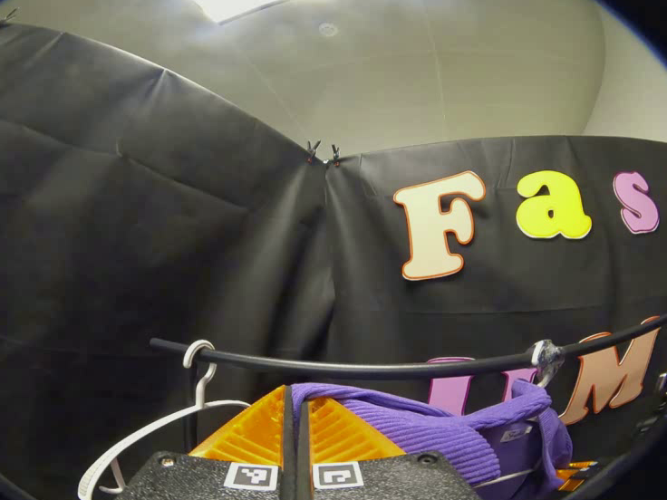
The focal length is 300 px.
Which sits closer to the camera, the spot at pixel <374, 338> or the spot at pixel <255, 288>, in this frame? the spot at pixel <255, 288>
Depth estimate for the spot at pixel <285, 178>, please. 79.8cm
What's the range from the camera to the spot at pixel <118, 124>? 38.8cm
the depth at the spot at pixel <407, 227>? 78.9cm
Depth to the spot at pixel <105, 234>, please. 36.1cm
